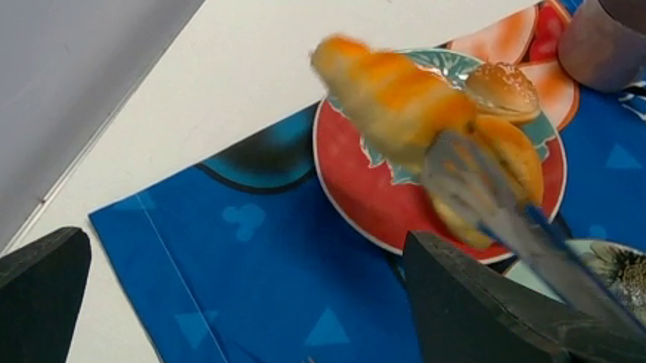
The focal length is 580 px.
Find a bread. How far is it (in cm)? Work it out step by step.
Location: (500, 89)
Endpoints: (468, 80), (538, 102)
Size in the image = √((538 - 468)² + (102 - 80)²) = 73 px
Actual size ≈ 6.0 cm
Distance = focal length × actual size / size in the image = 580 × 6.0 / 73 = 47.7 cm
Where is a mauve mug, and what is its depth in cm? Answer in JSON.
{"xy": [637, 12], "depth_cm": 52.5}
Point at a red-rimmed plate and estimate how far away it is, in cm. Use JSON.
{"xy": [375, 194], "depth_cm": 49.0}
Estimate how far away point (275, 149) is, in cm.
51.6
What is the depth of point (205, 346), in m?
0.437
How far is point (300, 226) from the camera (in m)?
0.481
